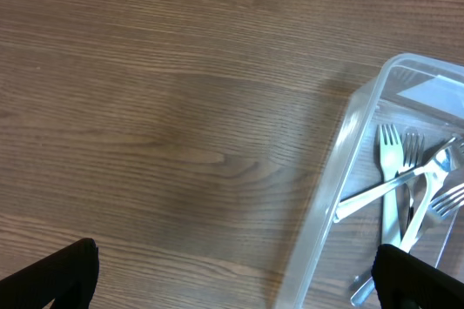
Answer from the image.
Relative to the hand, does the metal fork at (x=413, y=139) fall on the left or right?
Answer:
right
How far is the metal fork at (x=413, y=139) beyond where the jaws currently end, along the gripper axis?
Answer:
229 millimeters
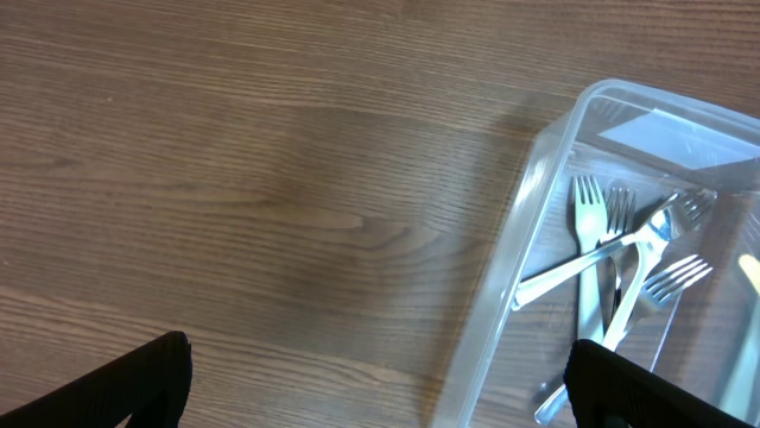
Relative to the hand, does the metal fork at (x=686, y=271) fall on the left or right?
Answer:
right
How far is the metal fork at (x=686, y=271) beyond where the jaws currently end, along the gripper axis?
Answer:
200 millimeters
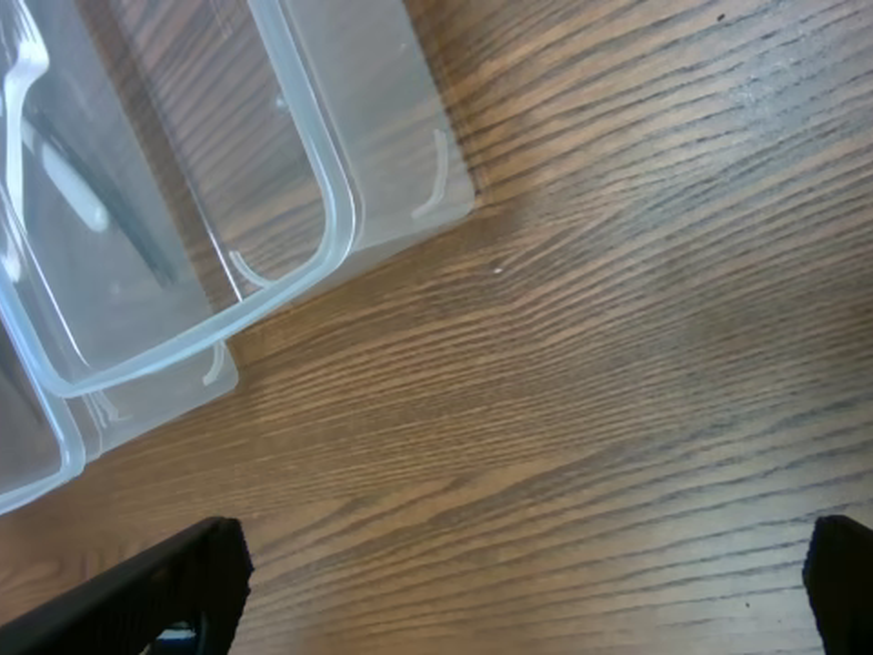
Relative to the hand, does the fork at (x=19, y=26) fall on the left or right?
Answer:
left
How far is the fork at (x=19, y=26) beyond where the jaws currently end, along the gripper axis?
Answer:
318 millimeters
